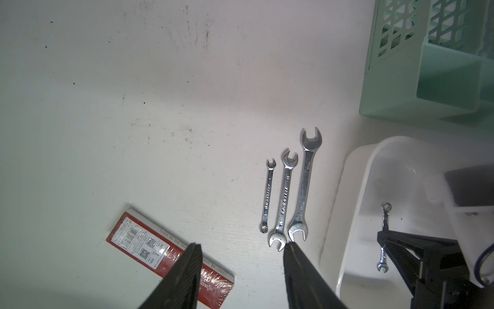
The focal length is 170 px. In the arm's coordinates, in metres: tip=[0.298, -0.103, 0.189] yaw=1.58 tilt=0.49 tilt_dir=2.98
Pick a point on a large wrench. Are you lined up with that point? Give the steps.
Large wrench: pixel (311, 144)
Spot straight below the gripper: (234, 187)
Offset right in the image ≈ 0.127 m
Offset up in the image ≈ 0.065 m
Image right, in the arm's axes = (cos(yaw), sin(yaw)) = (cos(1.58), sin(1.58)) = (-0.009, 1.000)
Image up, in the arm's axes = (-sin(yaw), cos(yaw)) = (-1.000, -0.009)
Move = offset right × image right + offset up × image up = 0.127 × (-0.009, 1.000) + 0.065 × (-1.000, -0.009) = (-0.066, 0.126) m
Goal = tip + move = (0.298, -0.103) + (-0.066, 0.126) = (0.232, 0.023) m
Distance to move = √((-0.066)² + 0.126²) = 0.142 m
Lined up (within 0.02 m)? 0.142 ≥ 0.02, so no
